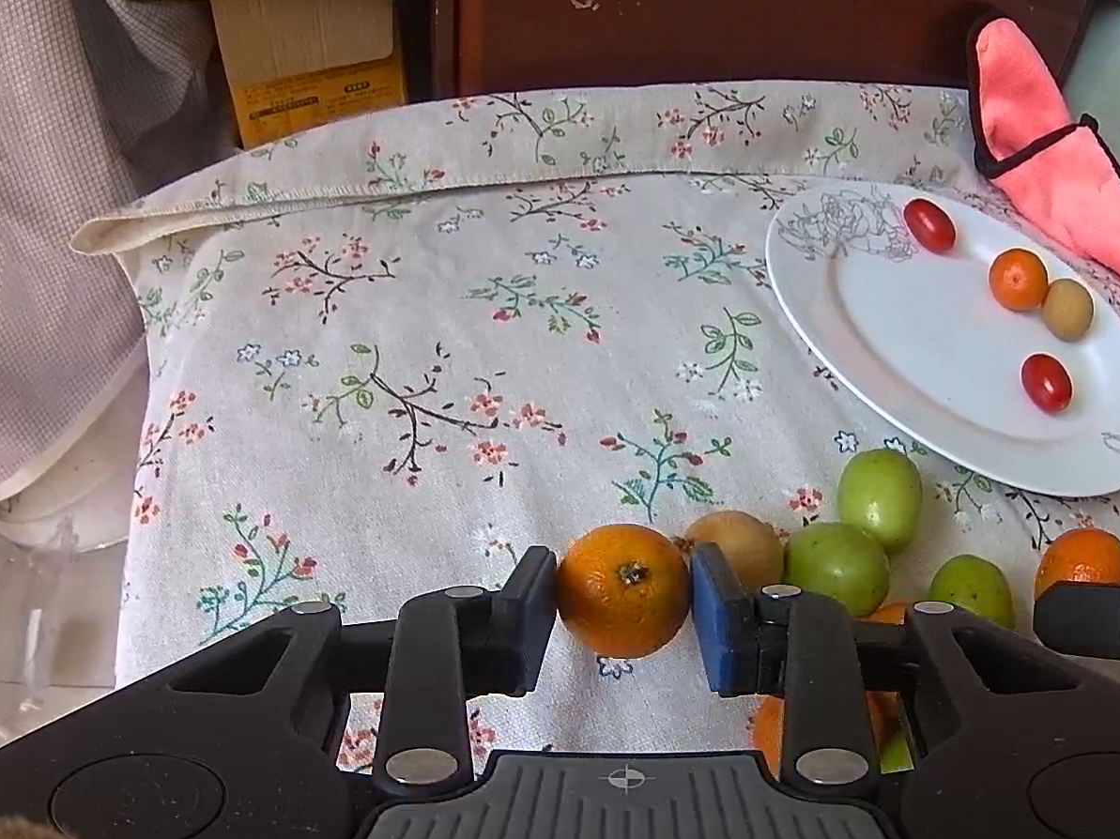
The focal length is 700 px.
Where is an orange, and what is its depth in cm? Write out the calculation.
Position in the image: (625, 581)
Endpoints: (623, 525), (623, 658)
Span in pixels = 658 − 525 = 133 px
Real span ≈ 2.8 cm
Distance from the camera = focal length × real span ÷ span in pixels = 700 × 2.8 ÷ 133 = 14.7 cm
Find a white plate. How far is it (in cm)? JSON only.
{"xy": [907, 323], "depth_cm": 28.2}
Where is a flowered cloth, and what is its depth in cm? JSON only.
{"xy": [437, 340], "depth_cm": 24.8}
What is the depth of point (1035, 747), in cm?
5.6
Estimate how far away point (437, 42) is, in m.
0.317
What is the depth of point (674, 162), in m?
0.345
